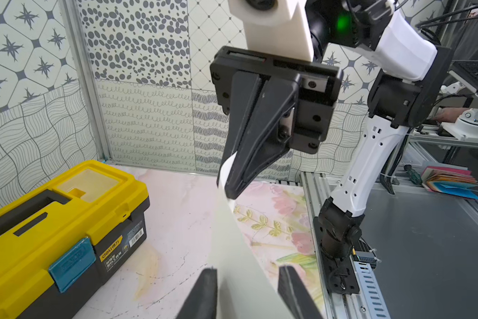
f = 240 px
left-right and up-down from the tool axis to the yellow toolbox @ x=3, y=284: 320 millimeters to the left, 206 millimeters down.
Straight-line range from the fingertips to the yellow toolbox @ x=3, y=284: 405 millimeters.
